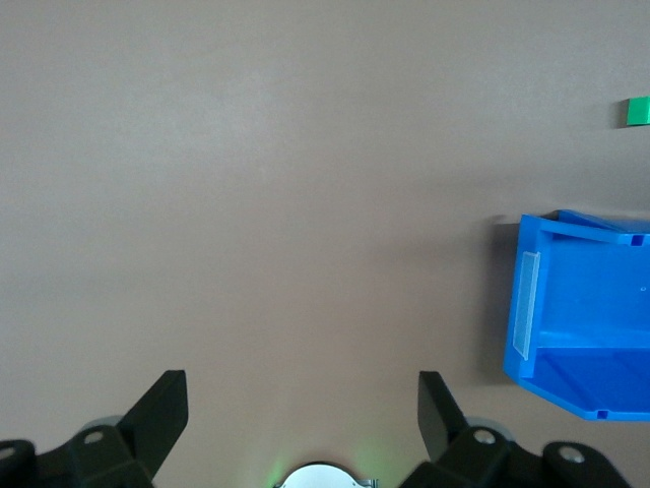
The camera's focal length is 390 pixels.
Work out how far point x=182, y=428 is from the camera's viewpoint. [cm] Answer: About 14.6 centimeters from the camera.
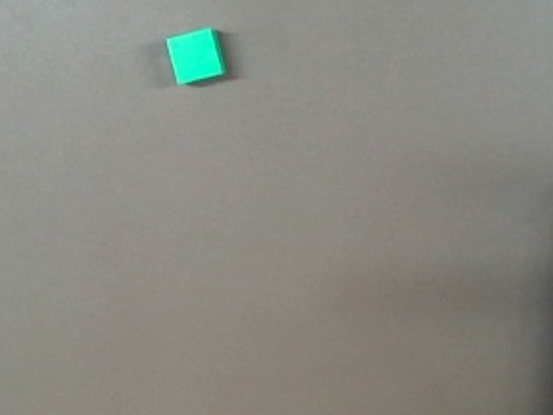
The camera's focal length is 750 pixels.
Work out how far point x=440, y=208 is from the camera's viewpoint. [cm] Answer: About 59.9 centimeters from the camera.
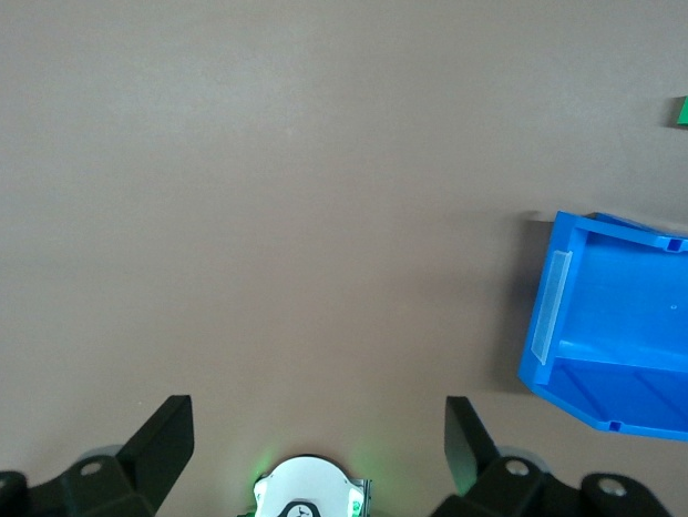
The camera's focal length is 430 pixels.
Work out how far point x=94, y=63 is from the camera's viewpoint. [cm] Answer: About 57.4 centimeters from the camera.
